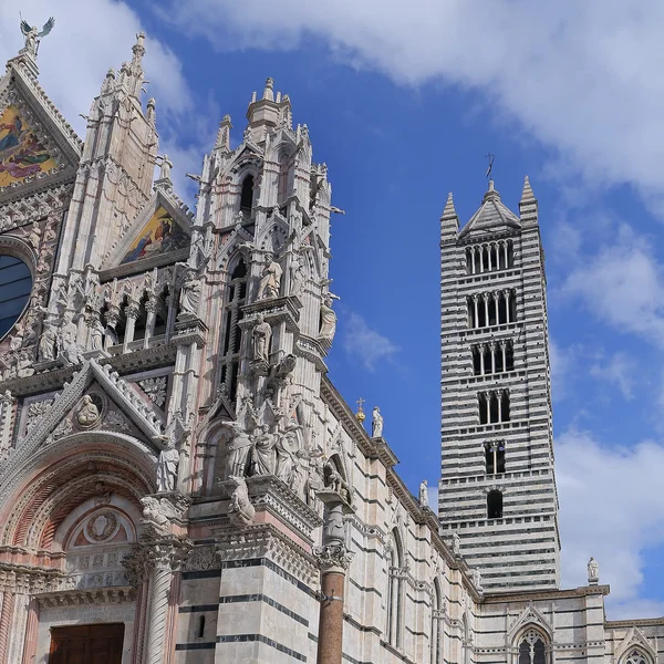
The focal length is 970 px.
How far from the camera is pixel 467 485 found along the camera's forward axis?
4078 cm

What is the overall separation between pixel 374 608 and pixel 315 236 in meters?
8.98

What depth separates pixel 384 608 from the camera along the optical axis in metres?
24.5

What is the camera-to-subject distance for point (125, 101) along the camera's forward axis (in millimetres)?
25062

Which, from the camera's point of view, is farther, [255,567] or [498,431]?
[498,431]

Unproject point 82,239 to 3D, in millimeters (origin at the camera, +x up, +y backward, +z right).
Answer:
(2163, -22812, -5843)

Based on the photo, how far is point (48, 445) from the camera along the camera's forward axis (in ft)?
64.1

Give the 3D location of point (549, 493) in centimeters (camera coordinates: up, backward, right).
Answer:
(-657, -3978, 888)

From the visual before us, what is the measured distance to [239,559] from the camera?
16562 millimetres

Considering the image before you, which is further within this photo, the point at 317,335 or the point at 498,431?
the point at 498,431

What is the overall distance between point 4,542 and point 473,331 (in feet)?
92.3

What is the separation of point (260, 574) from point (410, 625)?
12.1 metres

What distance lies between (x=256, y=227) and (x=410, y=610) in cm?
1261

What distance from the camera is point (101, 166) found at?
77.7 feet

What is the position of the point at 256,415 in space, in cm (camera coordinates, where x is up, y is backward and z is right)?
(-151, -1762, -137)

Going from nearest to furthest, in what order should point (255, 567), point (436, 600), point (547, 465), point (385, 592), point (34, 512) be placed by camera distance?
point (255, 567), point (34, 512), point (385, 592), point (436, 600), point (547, 465)

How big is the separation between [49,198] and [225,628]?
42.3 ft

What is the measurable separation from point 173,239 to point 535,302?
24681mm

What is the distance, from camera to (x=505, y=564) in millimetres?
38844

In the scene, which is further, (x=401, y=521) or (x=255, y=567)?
(x=401, y=521)

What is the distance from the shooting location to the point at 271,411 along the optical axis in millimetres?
17641

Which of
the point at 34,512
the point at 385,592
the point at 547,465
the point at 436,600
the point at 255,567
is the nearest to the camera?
the point at 255,567

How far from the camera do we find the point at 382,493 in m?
25.1
